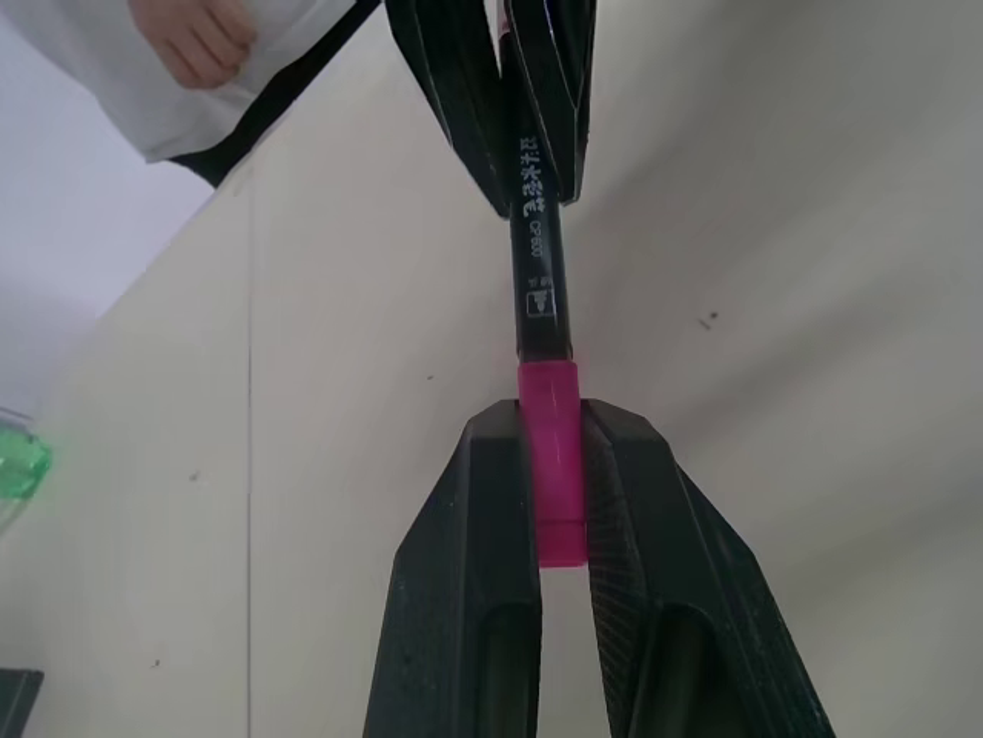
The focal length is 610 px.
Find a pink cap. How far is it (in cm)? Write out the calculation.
Pixel: (547, 383)
Edges: (547, 361), (561, 567)
Span in pixels = sqrt((561 - 547)^2 + (567 - 361)^2) = 206 px
Actual span: about 3.2 cm
Depth = focal length * actual span / span in pixels = 610 * 3.2 / 206 = 9.5 cm
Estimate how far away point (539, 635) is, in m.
0.062
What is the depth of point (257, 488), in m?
0.286
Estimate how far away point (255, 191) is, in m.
0.512
